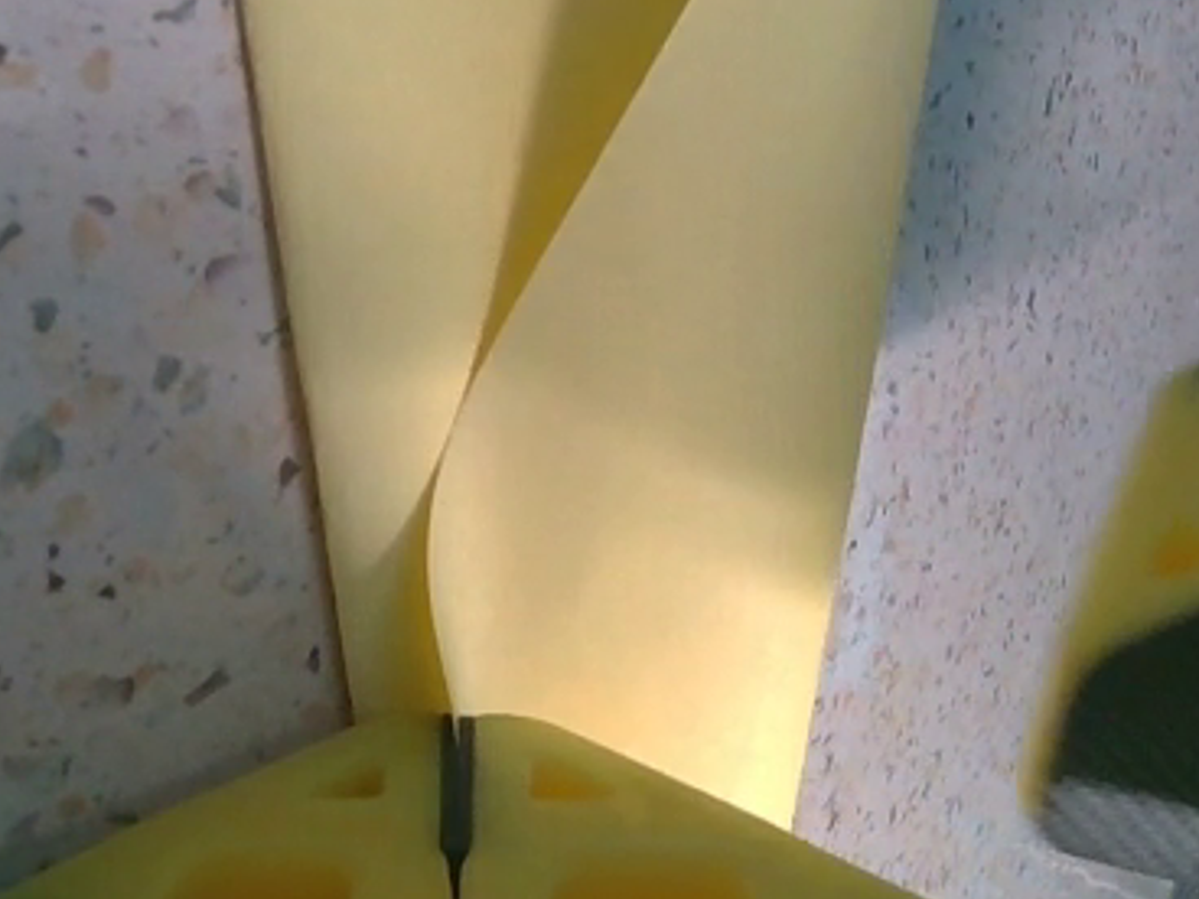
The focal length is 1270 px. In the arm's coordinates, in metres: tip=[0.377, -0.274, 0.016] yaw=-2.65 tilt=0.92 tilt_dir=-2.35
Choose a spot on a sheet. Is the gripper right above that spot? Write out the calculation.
Sheet: pixel (705, 288)
Spot straight below the gripper: (403, 756)
Error right in the picture ≈ 0.030 m
Error up in the picture ≈ 0.033 m
Picture right, in the arm's axes = (cos(yaw), sin(yaw)) = (cos(-2.65), sin(-2.65)) = (-0.882, -0.472)
Picture up, in the arm's axes = (-sin(yaw), cos(yaw)) = (0.472, -0.882)
Move = error right · picture right + error up · picture up = 0.030 · (-0.882, -0.472) + 0.033 · (0.472, -0.882) = (-0.011, -0.043) m
New position = tip + move = (0.377, -0.274) + (-0.011, -0.043) = (0.366, -0.317) m
Distance to move = √((-0.011)² + (-0.043)²) = 0.044 m
Lined up (within 0.02 m)? 0.044 ≥ 0.02, so no
